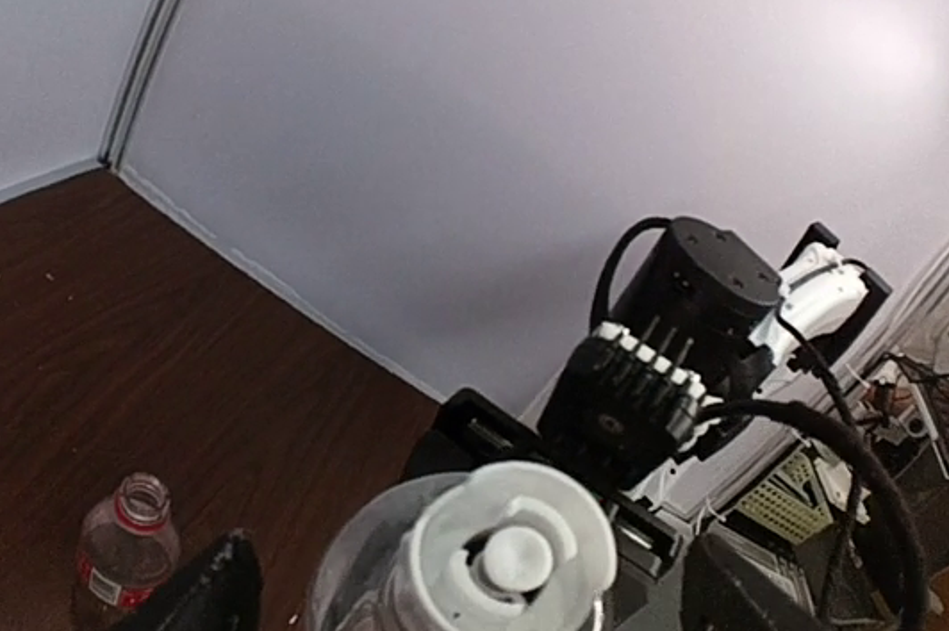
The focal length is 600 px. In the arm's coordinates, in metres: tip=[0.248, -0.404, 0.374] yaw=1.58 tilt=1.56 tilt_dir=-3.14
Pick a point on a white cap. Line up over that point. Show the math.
White cap: pixel (495, 555)
Where the gripper would land: (472, 571)
Error right in the image ≈ -0.004 m
Error up in the image ≈ -0.007 m (measured in the arm's xy plane; from this camera angle, the point appears above the landing spot)
Image right, in the arm's axes = (cos(yaw), sin(yaw)) = (cos(1.58), sin(1.58)) = (-0.009, 1.000)
Image up, in the arm's axes = (-sin(yaw), cos(yaw)) = (-1.000, -0.009)
Move = error right · image right + error up · image up = -0.004 · (-0.009, 1.000) + (-0.007) · (-1.000, -0.009) = (0.007, -0.004) m
New position = tip + move = (0.248, -0.404) + (0.007, -0.004) = (0.255, -0.408) m
Distance to move = √(0.007² + (-0.004)²) = 0.008 m
Already lined up (within 0.02 m)? 0.008 < 0.02, so yes
